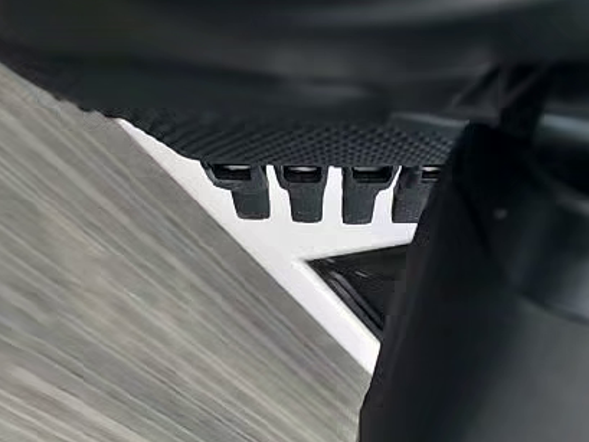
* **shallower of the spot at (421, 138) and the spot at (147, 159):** the spot at (421, 138)
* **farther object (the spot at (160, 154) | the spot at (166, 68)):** the spot at (160, 154)
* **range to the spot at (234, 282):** 760 millimetres
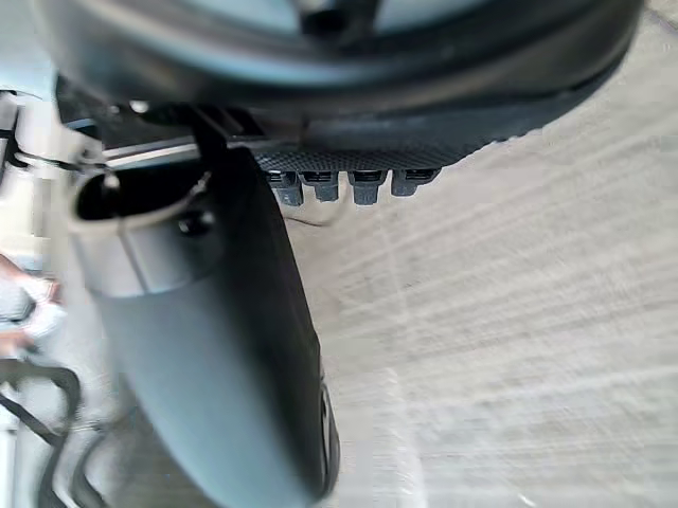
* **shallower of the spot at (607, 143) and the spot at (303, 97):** the spot at (303, 97)
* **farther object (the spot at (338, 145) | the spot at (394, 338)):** the spot at (394, 338)
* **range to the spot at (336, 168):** 84 millimetres
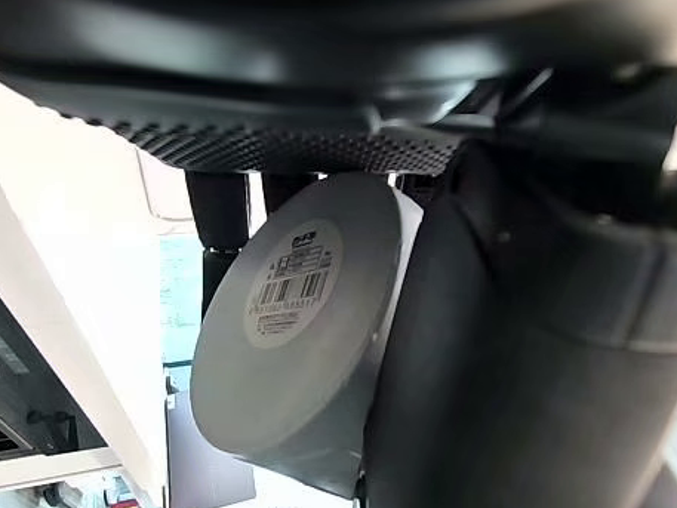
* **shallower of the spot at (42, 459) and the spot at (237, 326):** the spot at (237, 326)
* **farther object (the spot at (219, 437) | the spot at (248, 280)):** the spot at (248, 280)
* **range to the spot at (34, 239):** 300 millimetres
